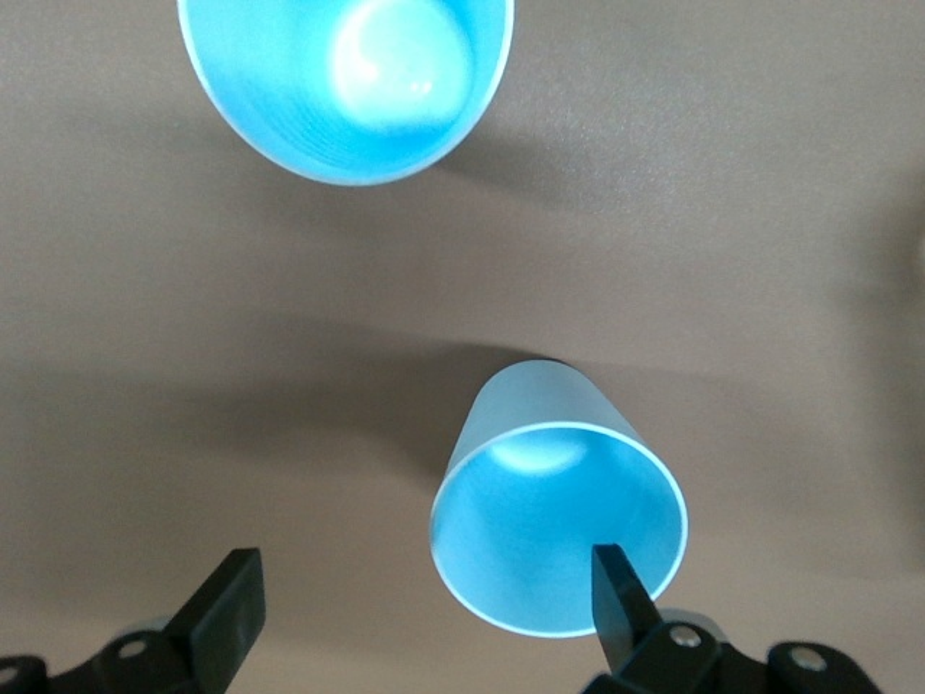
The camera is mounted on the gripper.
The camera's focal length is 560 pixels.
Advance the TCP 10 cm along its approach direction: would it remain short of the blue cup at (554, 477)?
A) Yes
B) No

B

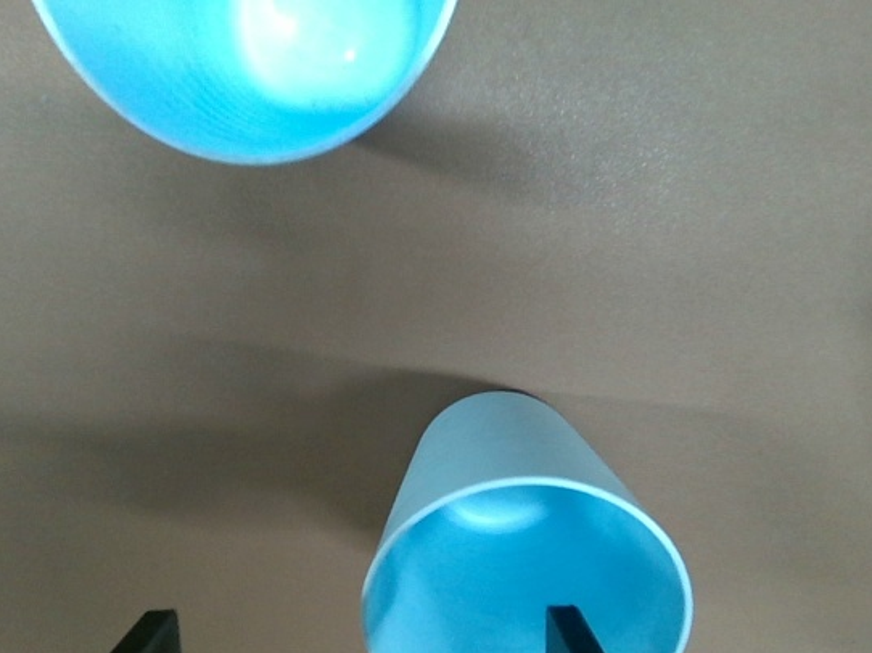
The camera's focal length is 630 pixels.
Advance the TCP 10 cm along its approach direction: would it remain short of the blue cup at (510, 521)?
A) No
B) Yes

A

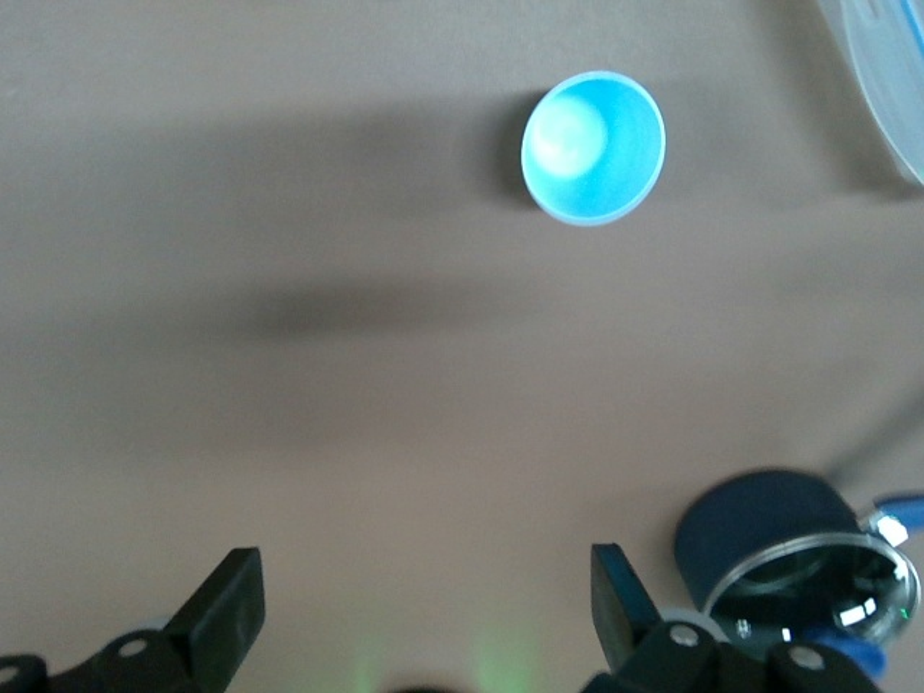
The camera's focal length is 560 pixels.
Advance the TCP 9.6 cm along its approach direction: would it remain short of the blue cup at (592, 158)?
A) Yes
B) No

A

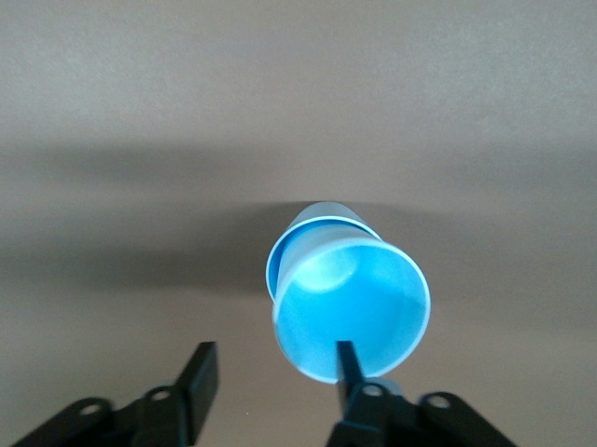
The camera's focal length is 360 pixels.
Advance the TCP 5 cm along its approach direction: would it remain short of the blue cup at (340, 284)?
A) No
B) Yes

B

